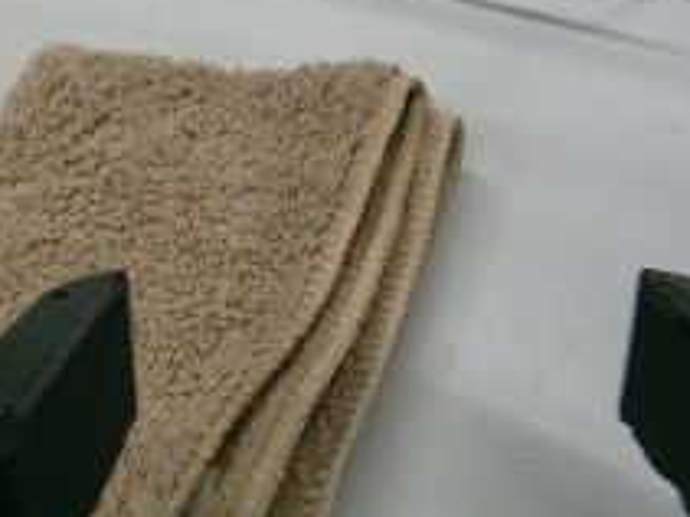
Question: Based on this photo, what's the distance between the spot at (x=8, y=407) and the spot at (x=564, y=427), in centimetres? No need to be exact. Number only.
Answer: 10

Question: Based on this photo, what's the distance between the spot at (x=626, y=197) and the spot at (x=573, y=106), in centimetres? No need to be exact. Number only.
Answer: 3

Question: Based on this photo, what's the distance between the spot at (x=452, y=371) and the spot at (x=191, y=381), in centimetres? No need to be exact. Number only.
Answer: 5

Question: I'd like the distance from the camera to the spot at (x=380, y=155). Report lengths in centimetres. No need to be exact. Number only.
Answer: 16

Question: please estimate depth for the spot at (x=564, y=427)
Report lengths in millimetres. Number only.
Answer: 137

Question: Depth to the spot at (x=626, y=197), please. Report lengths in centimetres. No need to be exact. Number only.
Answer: 17

